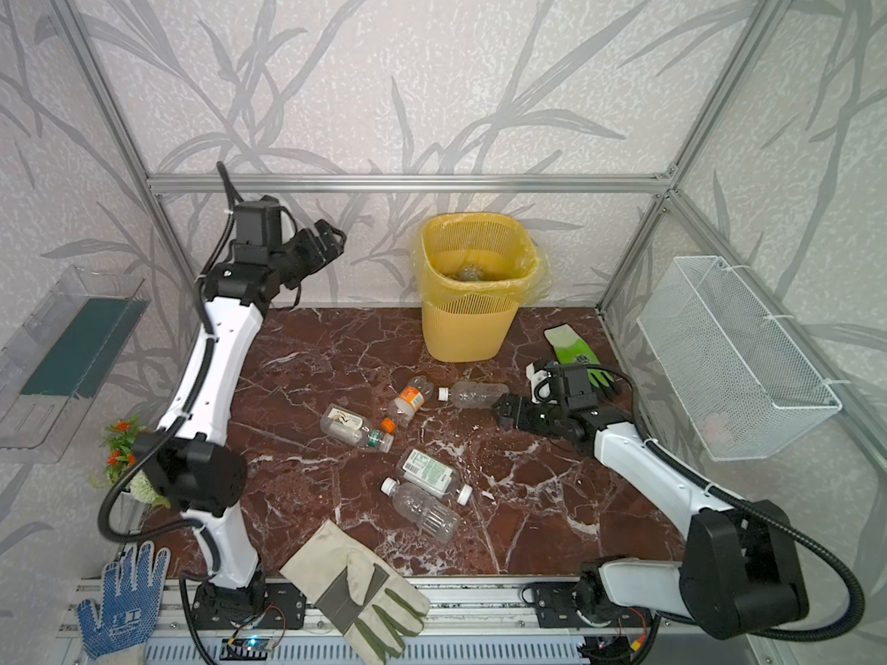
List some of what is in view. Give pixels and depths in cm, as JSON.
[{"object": "clear bottle white cap", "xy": [471, 273], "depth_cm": 107.2}, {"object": "yellow bin liner bag", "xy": [486, 251], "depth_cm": 109.8}, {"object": "white wire mesh basket", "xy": [744, 387], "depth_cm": 65.2}, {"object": "yellow ribbed plastic bin", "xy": [476, 268], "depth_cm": 108.0}]
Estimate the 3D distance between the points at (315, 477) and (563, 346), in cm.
73.2
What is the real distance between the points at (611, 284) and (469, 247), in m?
0.46
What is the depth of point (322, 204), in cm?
103.6
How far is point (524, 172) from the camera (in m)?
0.98
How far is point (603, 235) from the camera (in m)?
1.11
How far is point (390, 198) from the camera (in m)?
1.03
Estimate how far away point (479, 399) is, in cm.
98.8
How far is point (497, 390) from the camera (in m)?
0.99
